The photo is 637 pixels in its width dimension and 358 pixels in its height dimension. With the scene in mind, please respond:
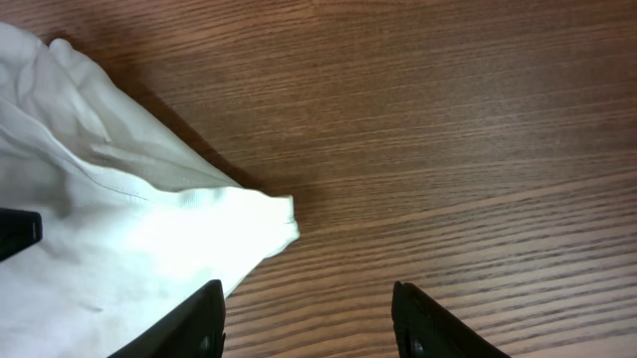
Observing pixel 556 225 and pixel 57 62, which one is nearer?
pixel 57 62

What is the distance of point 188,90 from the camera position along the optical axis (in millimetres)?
187

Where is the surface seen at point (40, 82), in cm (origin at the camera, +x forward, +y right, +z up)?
(17.0, -14.7, 5.1)

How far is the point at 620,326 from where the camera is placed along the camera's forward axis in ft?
0.676

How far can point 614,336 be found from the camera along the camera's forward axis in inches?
8.14

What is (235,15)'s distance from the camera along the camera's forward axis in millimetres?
183

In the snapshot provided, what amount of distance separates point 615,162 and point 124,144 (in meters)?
0.286

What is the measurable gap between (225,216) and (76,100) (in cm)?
10.1

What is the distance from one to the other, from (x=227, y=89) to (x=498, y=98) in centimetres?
15.9

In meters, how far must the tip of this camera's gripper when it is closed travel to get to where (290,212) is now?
0.078

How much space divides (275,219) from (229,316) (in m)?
0.080

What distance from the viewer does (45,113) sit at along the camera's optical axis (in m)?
0.170

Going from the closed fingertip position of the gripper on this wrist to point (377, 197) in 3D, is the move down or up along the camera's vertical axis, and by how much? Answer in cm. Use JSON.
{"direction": "up", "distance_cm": 2.3}

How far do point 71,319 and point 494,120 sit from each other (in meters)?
0.276

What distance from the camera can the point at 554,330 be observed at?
0.676 feet

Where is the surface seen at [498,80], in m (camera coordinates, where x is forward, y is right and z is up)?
(0.188, 0.107, 0.057)

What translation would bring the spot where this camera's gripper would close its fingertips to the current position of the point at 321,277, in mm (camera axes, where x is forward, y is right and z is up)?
(106, 4, -27)

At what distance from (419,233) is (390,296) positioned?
44 millimetres

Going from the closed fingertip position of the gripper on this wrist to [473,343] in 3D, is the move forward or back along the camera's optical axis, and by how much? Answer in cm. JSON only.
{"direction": "back", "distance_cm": 3.5}

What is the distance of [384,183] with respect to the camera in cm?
19.4

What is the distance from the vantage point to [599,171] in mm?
194

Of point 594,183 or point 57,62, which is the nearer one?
point 57,62

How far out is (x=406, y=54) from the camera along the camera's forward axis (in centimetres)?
18.6

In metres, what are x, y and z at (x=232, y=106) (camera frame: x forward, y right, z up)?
(0.188, -0.048, 0.042)
